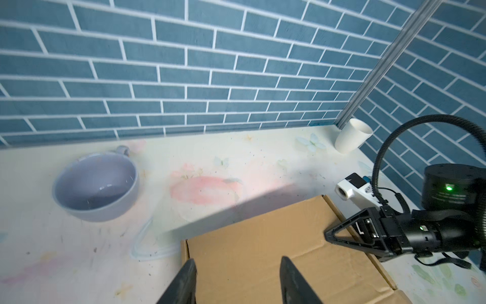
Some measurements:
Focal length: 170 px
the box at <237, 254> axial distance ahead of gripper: 11 centimeters
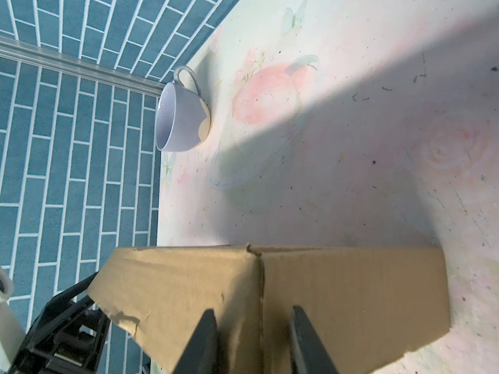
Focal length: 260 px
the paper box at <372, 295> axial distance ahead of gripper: 2 centimeters
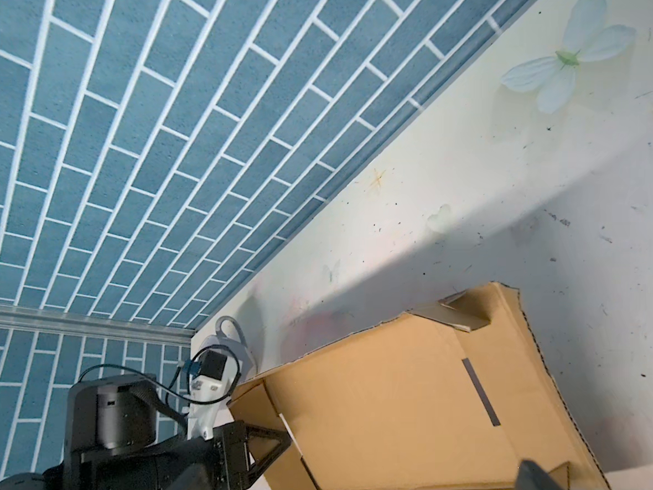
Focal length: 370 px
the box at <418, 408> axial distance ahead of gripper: 17 centimeters
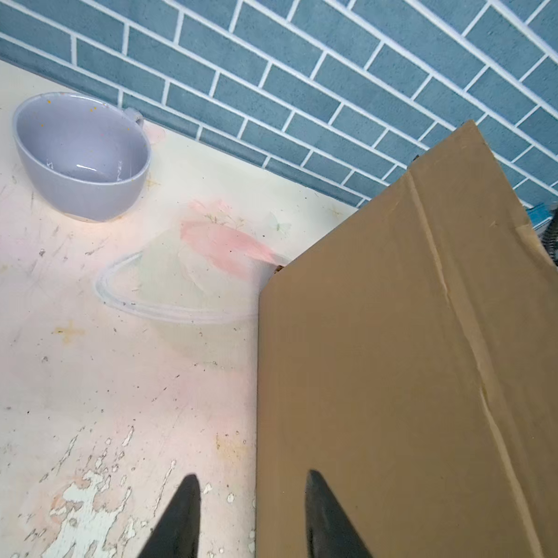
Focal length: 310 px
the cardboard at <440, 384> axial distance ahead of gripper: 6 centimeters
